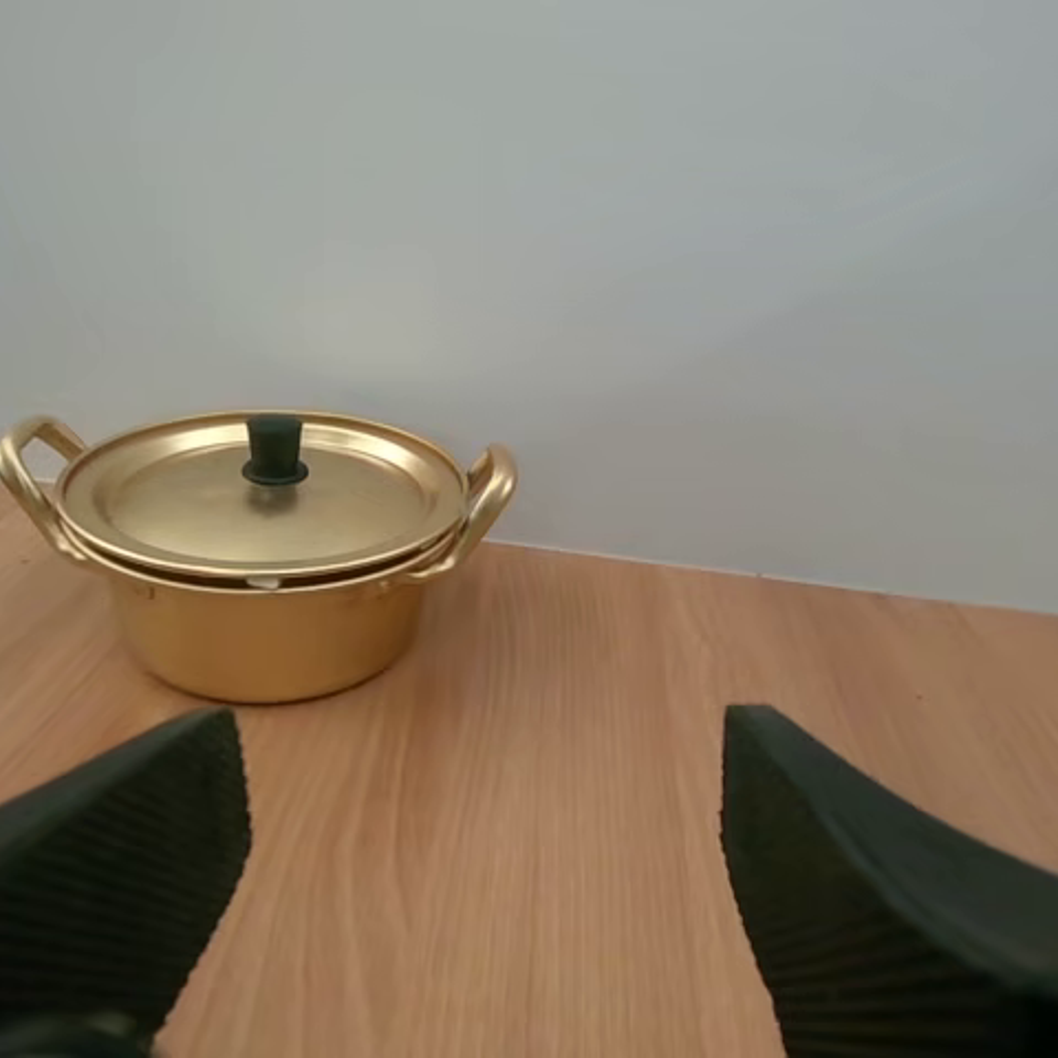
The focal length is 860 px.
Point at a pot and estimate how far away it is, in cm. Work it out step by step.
Position in the image: (263, 631)
Opposite edges: (254, 413), (254, 704)
Size in the image = 704 − 413 = 291 px
Actual size ≈ 12.5 cm
Distance = focal length × actual size / size in the image = 860 × 12.5 / 291 = 36.9 cm
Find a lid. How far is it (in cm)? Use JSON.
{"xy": [188, 503], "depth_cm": 35.7}
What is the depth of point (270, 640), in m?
0.340
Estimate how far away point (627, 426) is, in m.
0.479
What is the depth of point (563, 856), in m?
0.305
